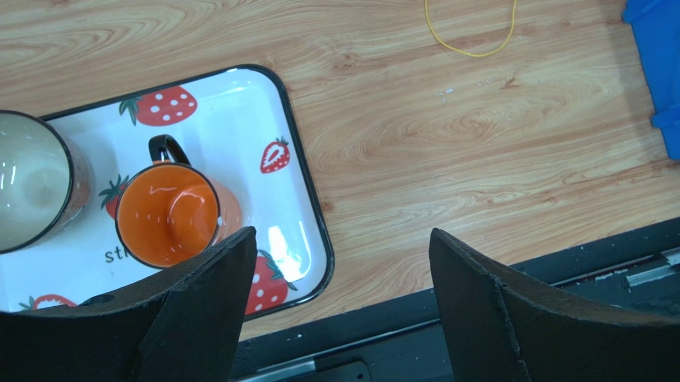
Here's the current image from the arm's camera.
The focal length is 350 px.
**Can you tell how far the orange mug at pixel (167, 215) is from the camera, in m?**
The camera is 0.359 meters from the orange mug at pixel (167, 215).

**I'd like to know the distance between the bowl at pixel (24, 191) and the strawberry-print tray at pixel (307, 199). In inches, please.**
Around 11.4 inches.

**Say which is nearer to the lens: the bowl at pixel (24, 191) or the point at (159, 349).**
It looks like the point at (159, 349) is nearer.

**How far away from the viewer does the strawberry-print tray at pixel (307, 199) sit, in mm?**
Its depth is about 374 millimeters.

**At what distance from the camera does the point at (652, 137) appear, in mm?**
It's about 410 millimeters away.

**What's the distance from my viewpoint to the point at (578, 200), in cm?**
I'd estimate 39.7 centimeters.

